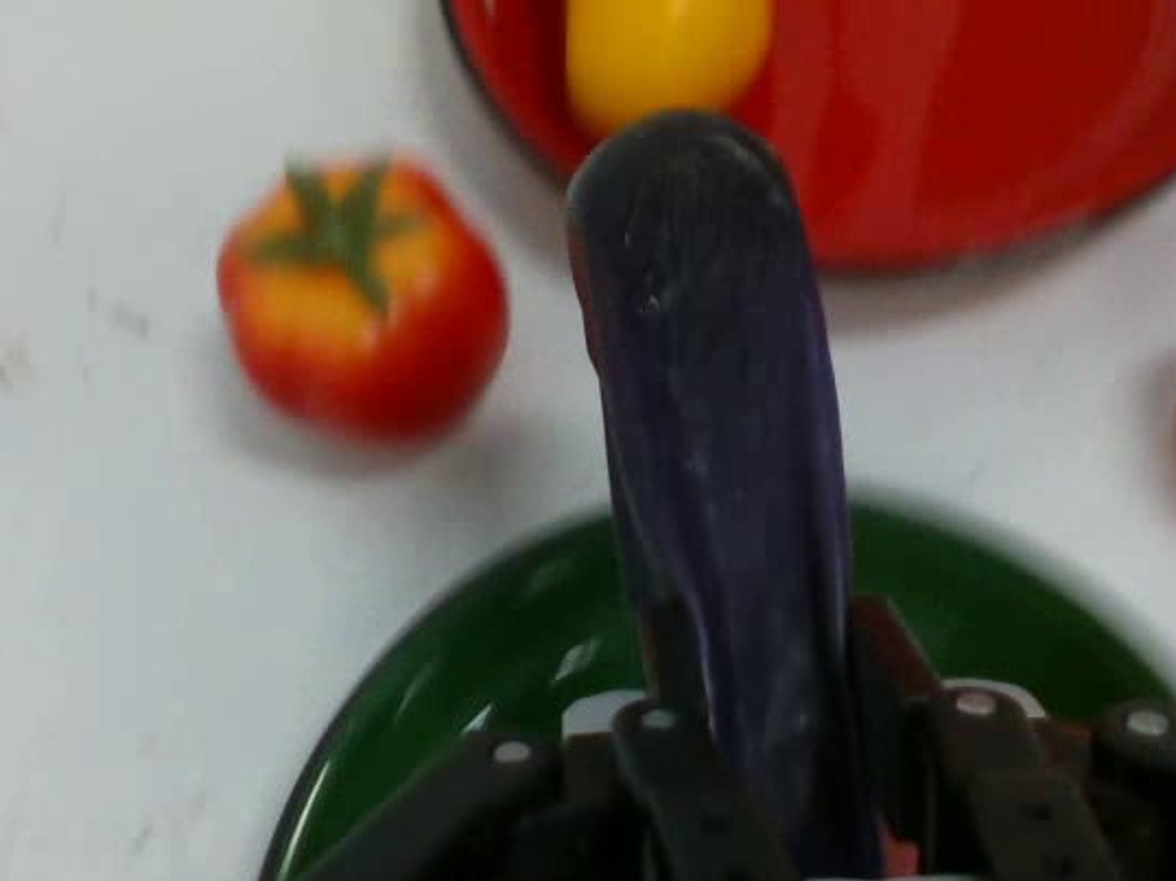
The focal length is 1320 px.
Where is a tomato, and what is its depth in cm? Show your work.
Pixel: (363, 291)
Endpoints: (225, 317), (505, 289)
Apparent size = √((505 - 225)² + (317 - 289)²) = 281 px
True size ≈ 6.5 cm
Depth = focal length · true size / apparent size = 1320 · 6.5 / 281 = 30.5 cm
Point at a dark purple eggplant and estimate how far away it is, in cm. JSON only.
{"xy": [720, 433], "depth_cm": 18.4}
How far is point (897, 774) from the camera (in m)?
0.16
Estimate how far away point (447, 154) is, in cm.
37.7
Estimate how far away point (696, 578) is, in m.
0.18
